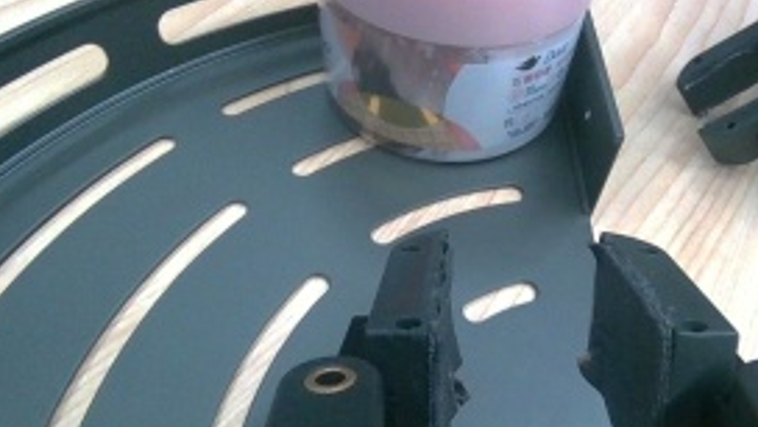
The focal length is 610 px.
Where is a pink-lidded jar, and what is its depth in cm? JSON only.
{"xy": [452, 6], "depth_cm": 16.8}
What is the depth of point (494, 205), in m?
0.213
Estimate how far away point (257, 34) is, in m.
0.244
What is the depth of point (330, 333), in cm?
17.9
